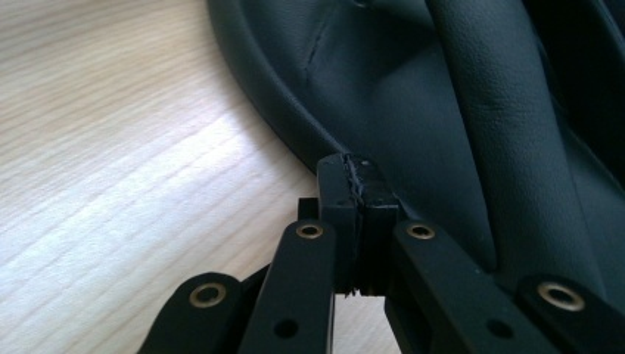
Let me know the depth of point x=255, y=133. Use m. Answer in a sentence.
The estimated depth of point x=255, y=133 from the camera is 0.123 metres.
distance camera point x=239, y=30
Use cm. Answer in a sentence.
Measured from the camera, point x=239, y=30 is 10.7 centimetres away.
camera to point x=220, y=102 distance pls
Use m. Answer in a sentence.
In this image, the depth of point x=220, y=102 is roughly 0.122 metres.
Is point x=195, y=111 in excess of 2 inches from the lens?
yes
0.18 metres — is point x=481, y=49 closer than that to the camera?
yes
